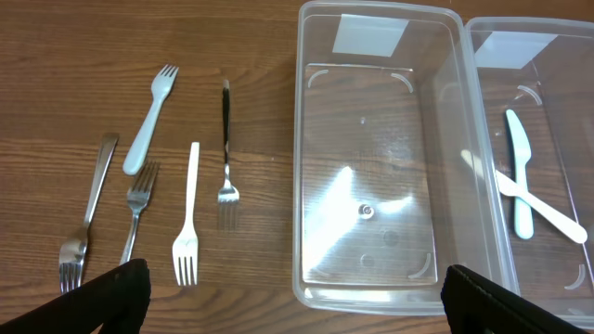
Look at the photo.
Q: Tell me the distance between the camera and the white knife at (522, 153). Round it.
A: 39cm.
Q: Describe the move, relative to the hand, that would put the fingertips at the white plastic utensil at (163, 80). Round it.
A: Left: 18cm / up: 0cm / forward: 34cm.
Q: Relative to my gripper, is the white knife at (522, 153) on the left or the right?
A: Right.
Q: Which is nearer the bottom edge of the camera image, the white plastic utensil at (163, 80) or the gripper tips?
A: The gripper tips.
